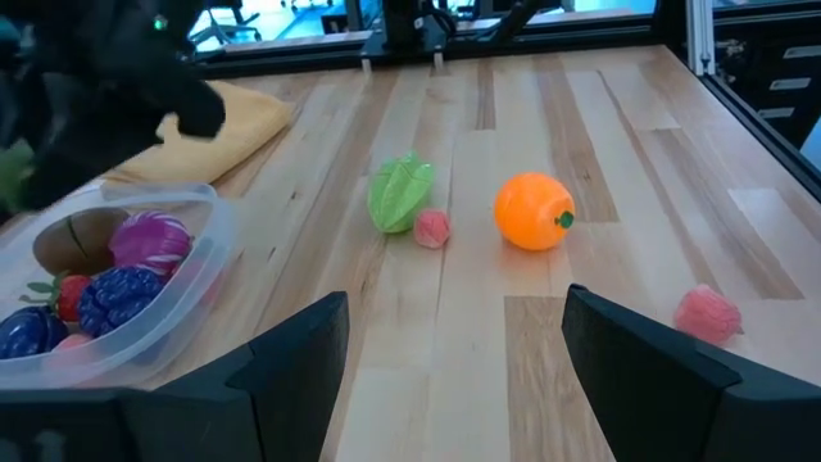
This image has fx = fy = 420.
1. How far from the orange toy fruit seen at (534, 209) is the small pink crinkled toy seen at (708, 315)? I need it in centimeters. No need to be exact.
12cm
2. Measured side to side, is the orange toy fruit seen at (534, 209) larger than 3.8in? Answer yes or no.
no
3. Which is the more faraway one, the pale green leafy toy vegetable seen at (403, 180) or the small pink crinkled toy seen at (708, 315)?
the pale green leafy toy vegetable
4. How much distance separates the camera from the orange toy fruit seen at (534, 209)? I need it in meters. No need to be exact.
0.28m
